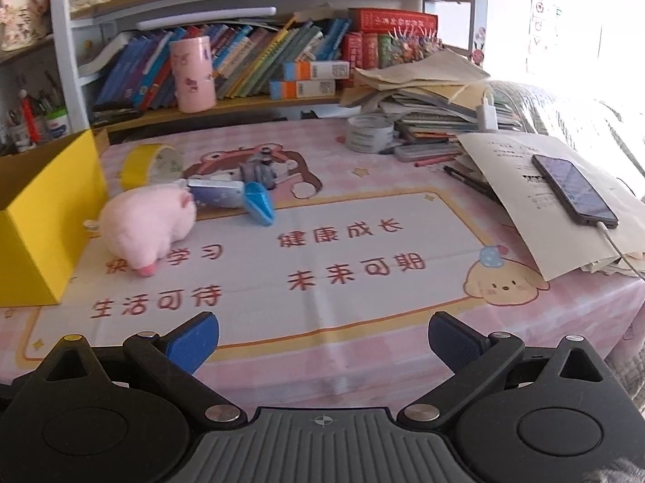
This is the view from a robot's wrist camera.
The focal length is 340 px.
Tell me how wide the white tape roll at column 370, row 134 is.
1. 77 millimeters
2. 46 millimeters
1.
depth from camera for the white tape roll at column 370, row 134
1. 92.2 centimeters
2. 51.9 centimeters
2.
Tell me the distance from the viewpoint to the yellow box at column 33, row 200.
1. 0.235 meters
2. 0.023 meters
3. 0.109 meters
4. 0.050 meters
1.
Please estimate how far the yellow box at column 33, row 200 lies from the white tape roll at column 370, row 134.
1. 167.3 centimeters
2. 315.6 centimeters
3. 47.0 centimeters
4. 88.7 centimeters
3.
